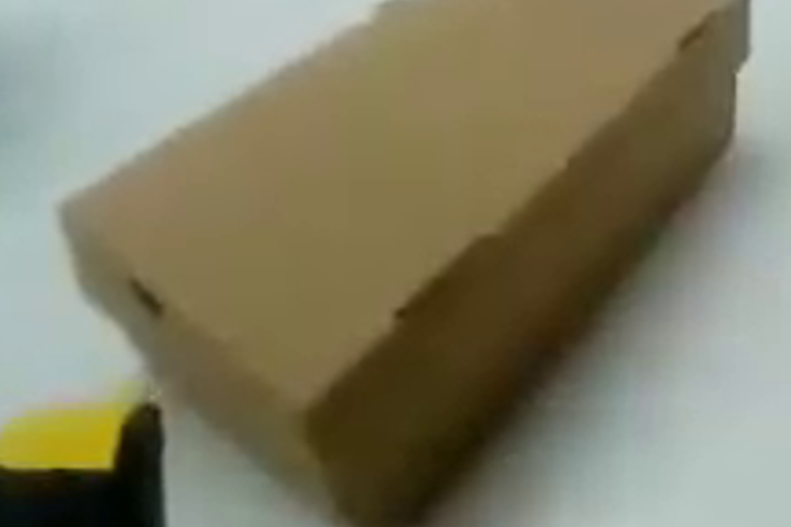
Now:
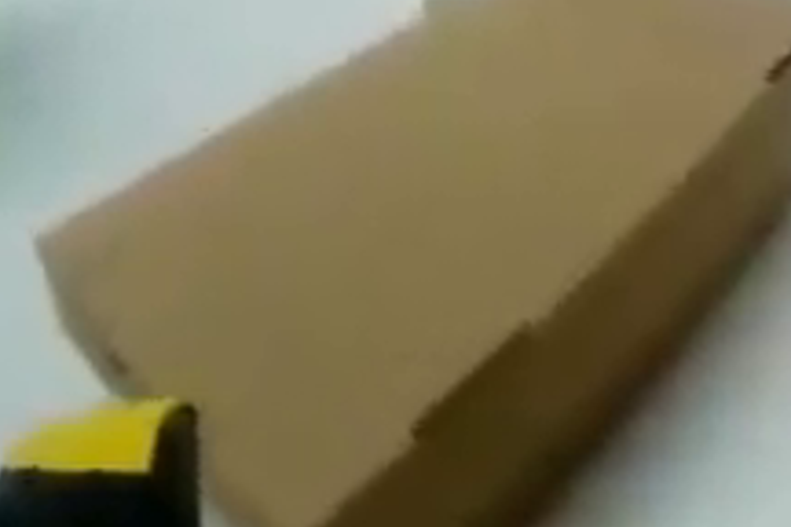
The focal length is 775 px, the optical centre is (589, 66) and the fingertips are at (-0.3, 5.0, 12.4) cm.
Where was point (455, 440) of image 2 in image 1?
[435, 328]
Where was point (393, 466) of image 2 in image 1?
[386, 341]
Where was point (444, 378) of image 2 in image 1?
[425, 273]
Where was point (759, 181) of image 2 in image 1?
[683, 135]
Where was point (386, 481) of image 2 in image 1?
[381, 353]
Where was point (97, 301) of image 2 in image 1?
[116, 245]
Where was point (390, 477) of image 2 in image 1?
[384, 350]
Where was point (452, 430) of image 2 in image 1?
[436, 312]
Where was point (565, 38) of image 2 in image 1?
[508, 27]
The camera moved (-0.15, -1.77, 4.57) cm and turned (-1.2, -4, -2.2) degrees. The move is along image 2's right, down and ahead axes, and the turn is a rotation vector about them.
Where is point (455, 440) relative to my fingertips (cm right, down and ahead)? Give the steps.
Same point in image 1: (435, 328)
Lens distortion: too large to triangulate
Depth ≈ 16.9 cm
Right of the camera ≈ -3.2 cm
Down from the camera ≈ 9.0 cm
Offset = (right, down, depth) − fingertips = (-3.2, 9.0, 16.9) − (-0.3, 5.0, 12.4) = (-2.9, 4.0, 4.5) cm
Between the fingers? no
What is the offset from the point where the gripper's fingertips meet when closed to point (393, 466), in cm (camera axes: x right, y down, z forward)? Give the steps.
Same point in image 1: (386, 341)
Lens distortion: too large to triangulate
Depth ≈ 14.9 cm
Right of the camera ≈ -4.3 cm
Down from the camera ≈ 8.7 cm
Offset = (right, down, depth) − fingertips = (-4.3, 8.7, 14.9) − (-0.3, 5.0, 12.4) = (-4.0, 3.7, 2.5) cm
Between the fingers? no
